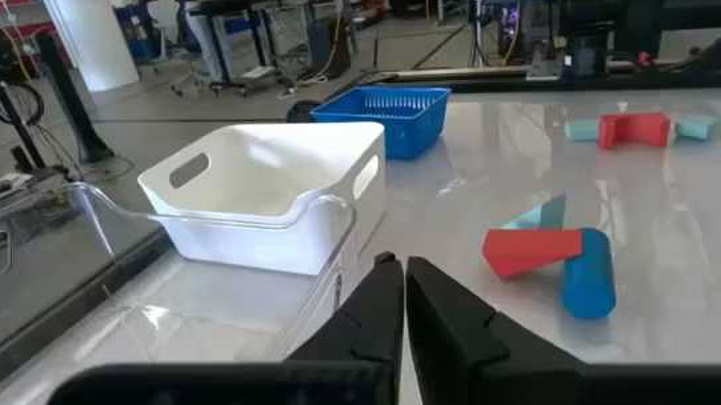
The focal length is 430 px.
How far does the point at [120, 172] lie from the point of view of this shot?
102.7 inches or so.
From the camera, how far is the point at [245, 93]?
Roughly 135.8 inches from the viewpoint.
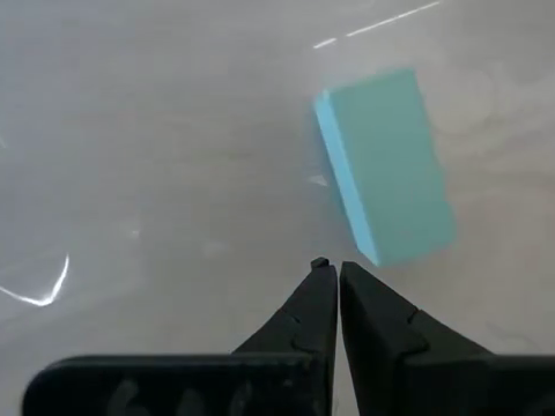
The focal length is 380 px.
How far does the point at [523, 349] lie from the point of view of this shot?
6.6 inches or so.
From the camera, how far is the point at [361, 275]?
Roughly 3.6 inches from the viewpoint.
